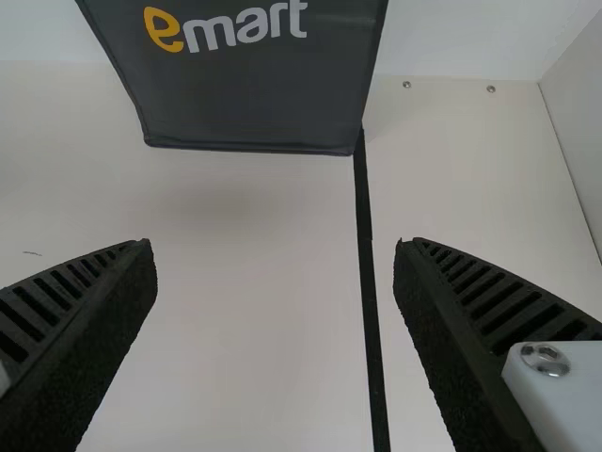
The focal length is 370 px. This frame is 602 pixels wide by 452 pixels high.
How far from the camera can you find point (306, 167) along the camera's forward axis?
51.3 centimetres

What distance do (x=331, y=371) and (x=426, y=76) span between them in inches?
19.00

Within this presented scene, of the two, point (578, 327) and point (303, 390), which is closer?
point (578, 327)

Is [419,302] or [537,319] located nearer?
[537,319]

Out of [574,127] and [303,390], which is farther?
[574,127]

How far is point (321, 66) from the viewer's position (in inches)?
15.54

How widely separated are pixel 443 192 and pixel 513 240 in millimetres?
109

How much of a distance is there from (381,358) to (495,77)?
497mm

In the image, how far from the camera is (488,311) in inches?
4.61

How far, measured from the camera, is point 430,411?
394 mm

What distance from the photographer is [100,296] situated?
4.67 inches

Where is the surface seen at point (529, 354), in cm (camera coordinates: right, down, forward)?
(5.6, 3.2, 9.0)

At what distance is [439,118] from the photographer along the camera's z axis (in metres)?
0.568

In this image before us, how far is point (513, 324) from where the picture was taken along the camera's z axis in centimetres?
10.9

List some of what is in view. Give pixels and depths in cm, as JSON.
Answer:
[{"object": "long black strip", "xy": [369, 282], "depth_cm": 44.8}]

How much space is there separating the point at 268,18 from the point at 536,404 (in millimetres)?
363

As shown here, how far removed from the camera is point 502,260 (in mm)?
473

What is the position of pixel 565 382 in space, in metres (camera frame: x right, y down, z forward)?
(0.059, 0.035, 0.082)
